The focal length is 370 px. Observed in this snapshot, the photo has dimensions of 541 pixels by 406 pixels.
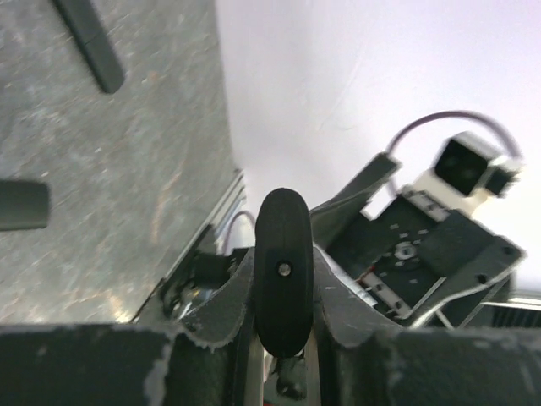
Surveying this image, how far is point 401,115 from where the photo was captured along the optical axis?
0.719m

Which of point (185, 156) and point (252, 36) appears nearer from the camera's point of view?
point (185, 156)

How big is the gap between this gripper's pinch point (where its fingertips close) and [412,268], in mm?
176

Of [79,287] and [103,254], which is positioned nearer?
[79,287]

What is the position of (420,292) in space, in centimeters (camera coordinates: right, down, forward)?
(11.6, 6.9, 27.6)

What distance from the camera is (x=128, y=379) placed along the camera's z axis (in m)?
0.032

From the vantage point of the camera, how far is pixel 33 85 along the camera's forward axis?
31.1cm

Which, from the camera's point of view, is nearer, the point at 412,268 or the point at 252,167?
the point at 412,268

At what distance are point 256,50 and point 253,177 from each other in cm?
28.1

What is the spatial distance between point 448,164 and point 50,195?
0.343m

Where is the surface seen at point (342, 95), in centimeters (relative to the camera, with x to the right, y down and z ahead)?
(14.5, -21.6, 72.5)

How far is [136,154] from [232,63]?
35.7cm

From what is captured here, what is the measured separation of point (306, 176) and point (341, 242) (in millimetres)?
534

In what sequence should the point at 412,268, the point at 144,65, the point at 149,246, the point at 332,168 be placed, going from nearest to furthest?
the point at 412,268
the point at 144,65
the point at 149,246
the point at 332,168

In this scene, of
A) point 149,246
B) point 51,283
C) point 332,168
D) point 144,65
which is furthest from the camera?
point 332,168

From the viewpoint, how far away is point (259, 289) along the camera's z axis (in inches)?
3.62

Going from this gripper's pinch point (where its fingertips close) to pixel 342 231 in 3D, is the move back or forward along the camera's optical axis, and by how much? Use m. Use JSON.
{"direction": "forward", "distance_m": 0.160}

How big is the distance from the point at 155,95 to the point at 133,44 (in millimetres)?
70

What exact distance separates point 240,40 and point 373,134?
0.324 metres

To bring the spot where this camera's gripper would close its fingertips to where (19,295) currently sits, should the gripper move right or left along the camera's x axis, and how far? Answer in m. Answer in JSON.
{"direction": "left", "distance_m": 0.215}

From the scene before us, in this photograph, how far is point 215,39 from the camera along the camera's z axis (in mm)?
672

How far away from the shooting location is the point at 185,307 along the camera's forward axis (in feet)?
1.970

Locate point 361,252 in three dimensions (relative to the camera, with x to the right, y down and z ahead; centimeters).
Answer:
(7.6, 4.1, 30.2)

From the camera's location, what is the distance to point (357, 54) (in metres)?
0.682

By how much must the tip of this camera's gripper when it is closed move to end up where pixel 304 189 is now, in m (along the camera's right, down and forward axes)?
(0.075, -0.050, 0.706)

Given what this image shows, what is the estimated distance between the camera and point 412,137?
73.5cm

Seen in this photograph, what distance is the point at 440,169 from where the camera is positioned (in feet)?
1.014
